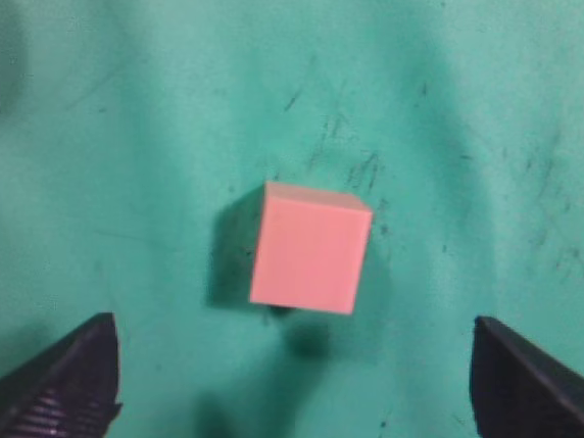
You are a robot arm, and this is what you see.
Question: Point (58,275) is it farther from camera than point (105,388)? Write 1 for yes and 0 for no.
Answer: 1

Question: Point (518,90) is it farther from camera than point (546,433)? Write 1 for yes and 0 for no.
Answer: 1

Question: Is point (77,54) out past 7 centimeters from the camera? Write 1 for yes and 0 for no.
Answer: 1

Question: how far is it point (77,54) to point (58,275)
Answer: About 6.6 centimeters, straight-line.

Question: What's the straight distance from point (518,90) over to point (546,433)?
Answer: Estimated: 10.9 centimeters.

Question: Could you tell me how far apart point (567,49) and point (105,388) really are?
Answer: ~16.0 centimeters

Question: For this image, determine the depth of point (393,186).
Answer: About 15.9 centimeters from the camera.

